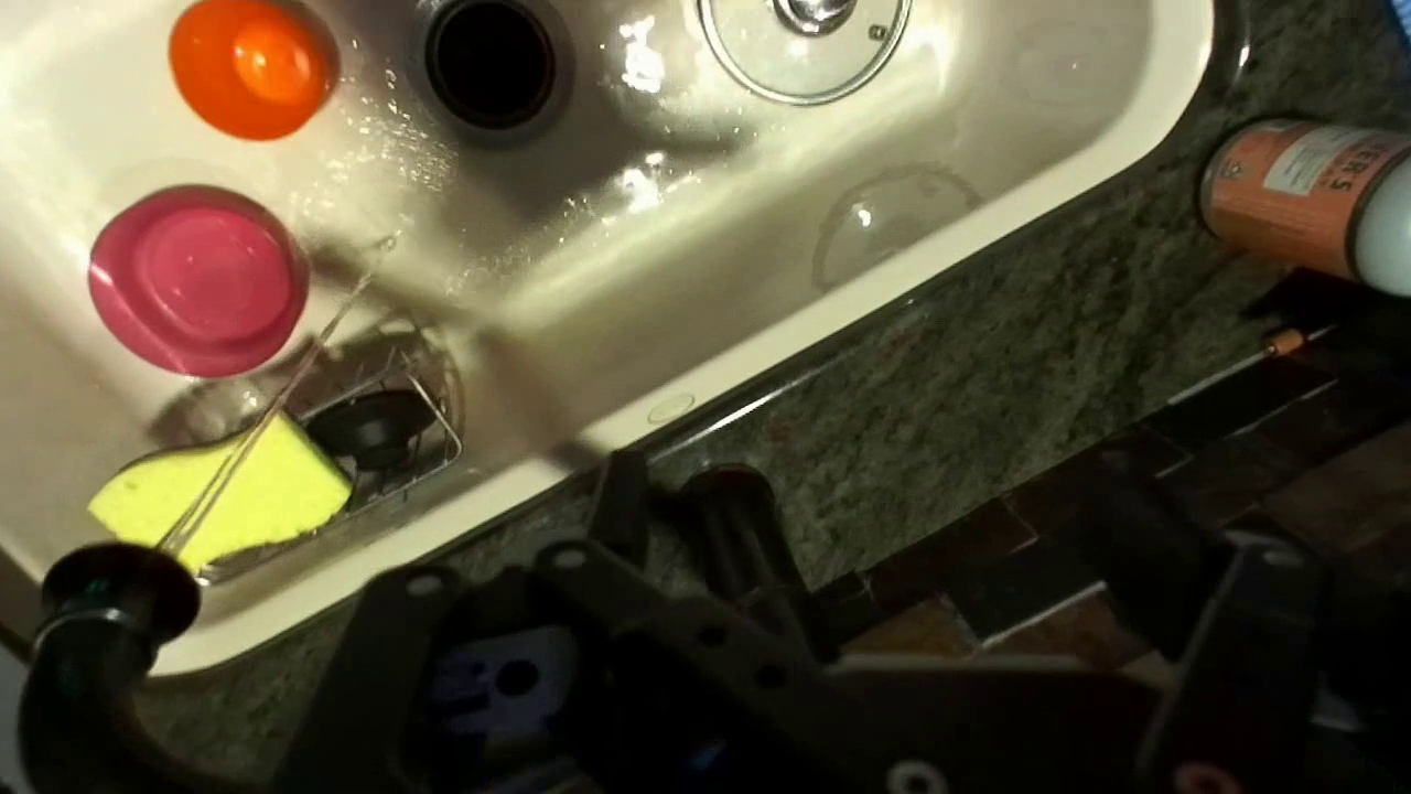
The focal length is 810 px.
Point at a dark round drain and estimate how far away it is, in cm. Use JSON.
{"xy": [492, 67], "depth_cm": 56.0}
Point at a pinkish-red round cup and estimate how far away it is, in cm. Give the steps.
Pixel: (197, 281)
Endpoints: (153, 364), (241, 195)
Size in pixels = √((241 − 153)² + (364 − 195)²) = 191 px
True size ≈ 12.7 cm
Depth = focal length × true size / size in pixels = 810 × 12.7 / 191 = 53.9 cm
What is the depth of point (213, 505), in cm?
45.7
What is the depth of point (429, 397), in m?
0.499
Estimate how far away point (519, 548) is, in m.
0.460
